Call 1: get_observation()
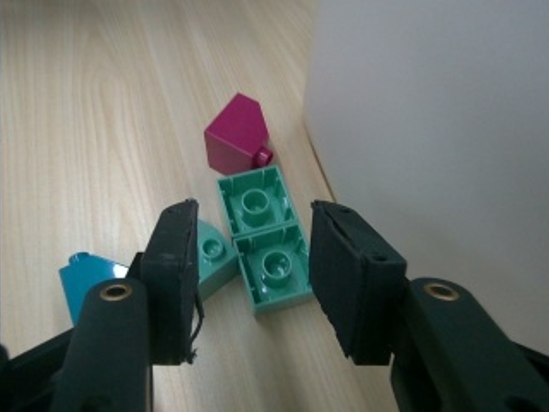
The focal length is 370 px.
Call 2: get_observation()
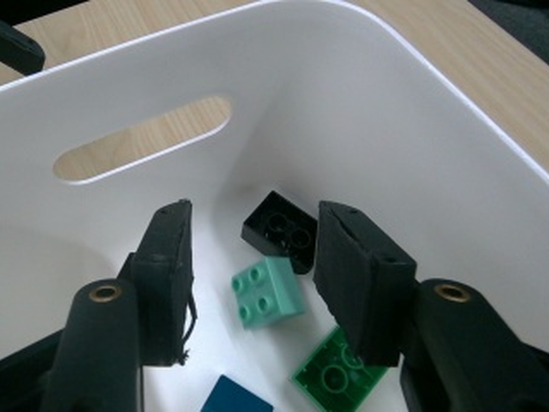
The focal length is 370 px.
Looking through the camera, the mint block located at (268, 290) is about 20 centimeters away.
